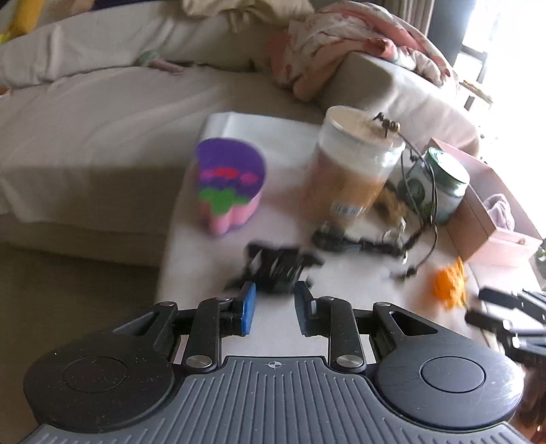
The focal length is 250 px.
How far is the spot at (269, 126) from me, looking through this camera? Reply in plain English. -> Its depth is about 365 millimetres.
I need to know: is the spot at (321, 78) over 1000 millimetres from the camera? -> No
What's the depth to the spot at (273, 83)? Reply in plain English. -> Maybe 715 millimetres.
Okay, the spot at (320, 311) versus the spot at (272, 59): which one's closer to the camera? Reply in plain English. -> The spot at (320, 311), I think.
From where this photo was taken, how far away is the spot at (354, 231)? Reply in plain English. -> About 257 millimetres from the camera.
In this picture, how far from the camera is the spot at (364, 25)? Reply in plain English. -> Looks like 473 millimetres.
